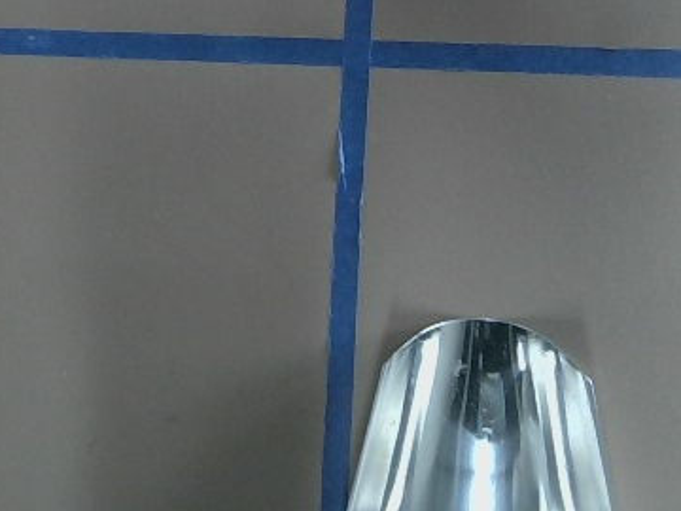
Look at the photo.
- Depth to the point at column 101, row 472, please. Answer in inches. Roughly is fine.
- 14 in
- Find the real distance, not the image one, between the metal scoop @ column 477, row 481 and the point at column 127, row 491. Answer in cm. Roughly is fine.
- 13 cm
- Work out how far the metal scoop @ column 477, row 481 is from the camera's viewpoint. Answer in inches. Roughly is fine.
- 12 in
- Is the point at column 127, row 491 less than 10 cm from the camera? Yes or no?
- no
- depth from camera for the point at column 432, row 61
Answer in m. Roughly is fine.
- 0.32 m
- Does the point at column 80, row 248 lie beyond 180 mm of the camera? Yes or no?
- yes
